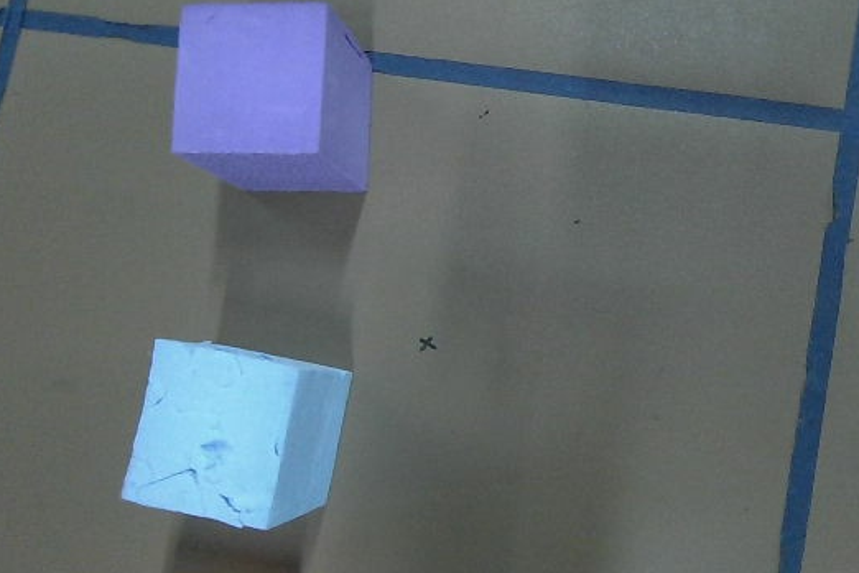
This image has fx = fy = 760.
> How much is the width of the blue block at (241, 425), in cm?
about 8 cm
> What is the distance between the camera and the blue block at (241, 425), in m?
about 0.28 m
